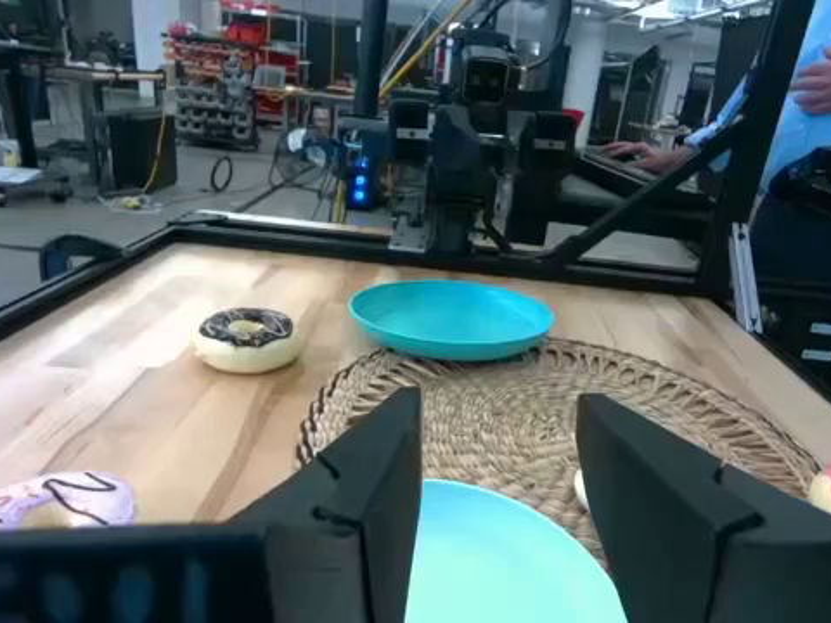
in gripper frame, up/down to the lilac-white frosted donut located at (68, 499)?
(a) 110 mm down
(b) 110 mm up
=> (a) 110 mm down
The light-blue plate located at (461, 321) sideways from the fingers: how far, in millimeters?
=> 8 mm left
how far do the fingers have to go forward to get to the lilac-white frosted donut located at (68, 499)
(a) 69 mm
(b) 185 mm
(c) 112 mm
(d) 303 mm
=> (c) 112 mm
